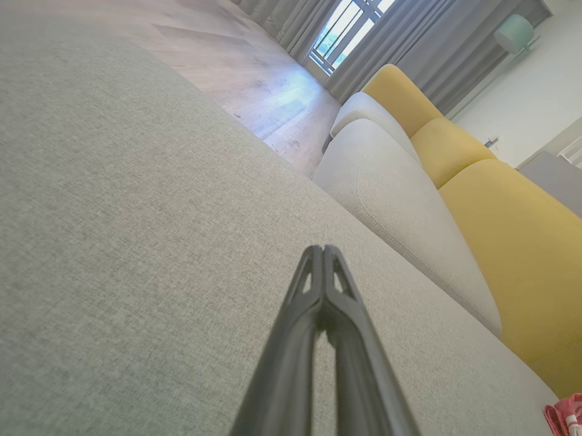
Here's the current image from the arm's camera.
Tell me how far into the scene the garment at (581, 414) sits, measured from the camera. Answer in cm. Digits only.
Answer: 35.9
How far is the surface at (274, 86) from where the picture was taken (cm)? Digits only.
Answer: 204.3
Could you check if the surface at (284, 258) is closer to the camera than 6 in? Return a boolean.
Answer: false
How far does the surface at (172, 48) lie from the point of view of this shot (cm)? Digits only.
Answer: 138.6
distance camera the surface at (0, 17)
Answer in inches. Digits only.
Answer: 10.1
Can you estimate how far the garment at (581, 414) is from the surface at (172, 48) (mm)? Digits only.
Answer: 1739
